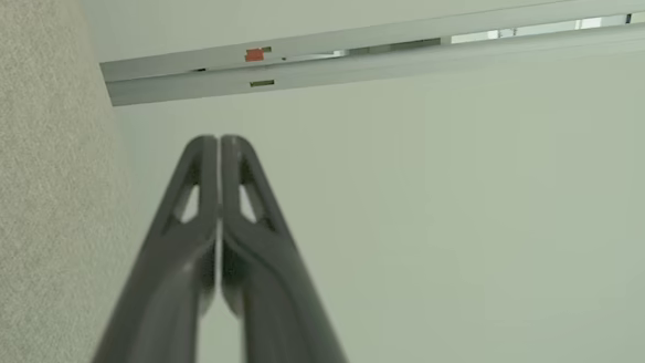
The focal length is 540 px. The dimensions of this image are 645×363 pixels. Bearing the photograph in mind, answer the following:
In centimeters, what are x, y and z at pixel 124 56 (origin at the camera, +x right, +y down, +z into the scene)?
(-27.9, -17.6, 72.5)

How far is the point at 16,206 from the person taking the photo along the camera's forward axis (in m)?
0.250

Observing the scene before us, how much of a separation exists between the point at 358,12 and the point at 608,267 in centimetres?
63.3

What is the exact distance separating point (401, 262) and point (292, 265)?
942 mm

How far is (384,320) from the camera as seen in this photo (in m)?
1.086

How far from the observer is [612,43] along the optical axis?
2.603 ft

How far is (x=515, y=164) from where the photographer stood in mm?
899

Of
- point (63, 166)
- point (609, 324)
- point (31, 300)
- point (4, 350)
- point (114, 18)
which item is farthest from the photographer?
point (609, 324)

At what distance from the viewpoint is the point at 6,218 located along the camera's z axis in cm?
23.9

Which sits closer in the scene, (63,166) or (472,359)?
(63,166)

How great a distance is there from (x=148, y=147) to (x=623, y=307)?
2.861 feet

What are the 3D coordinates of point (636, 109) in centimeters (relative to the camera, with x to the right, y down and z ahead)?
(43.7, -10.6, 86.2)

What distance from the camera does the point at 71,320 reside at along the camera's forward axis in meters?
0.304

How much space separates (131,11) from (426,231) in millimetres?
593

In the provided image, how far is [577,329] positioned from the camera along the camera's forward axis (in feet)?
3.660

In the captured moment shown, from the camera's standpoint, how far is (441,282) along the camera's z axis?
1.038m

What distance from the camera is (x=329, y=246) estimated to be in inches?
38.11

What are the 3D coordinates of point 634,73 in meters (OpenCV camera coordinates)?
(0.419, -0.150, 0.826)

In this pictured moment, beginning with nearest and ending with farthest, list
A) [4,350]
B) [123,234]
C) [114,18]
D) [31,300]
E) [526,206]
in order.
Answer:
[4,350] → [31,300] → [123,234] → [114,18] → [526,206]

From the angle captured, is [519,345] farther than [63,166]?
Yes

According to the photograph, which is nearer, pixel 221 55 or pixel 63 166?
pixel 63 166

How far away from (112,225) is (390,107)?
0.521m

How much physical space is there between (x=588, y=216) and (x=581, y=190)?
0.176 feet
